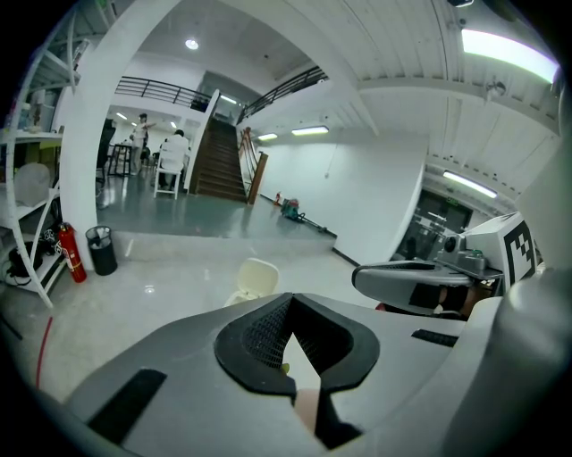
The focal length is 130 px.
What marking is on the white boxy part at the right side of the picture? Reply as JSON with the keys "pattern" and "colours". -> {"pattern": "blocky square marker", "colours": ["black", "white"]}
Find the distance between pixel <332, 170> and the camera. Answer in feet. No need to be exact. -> 10 feet
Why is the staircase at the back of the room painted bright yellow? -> The staircase isn't bright yellow; it looks dark brown.
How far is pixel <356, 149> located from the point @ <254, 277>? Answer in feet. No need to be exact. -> 10 feet
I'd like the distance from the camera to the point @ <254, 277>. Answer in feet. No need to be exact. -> 2 feet
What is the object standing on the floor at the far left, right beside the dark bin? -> It is a fire extinguisher.
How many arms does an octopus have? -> An octopus has eight arms.
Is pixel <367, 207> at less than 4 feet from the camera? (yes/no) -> no
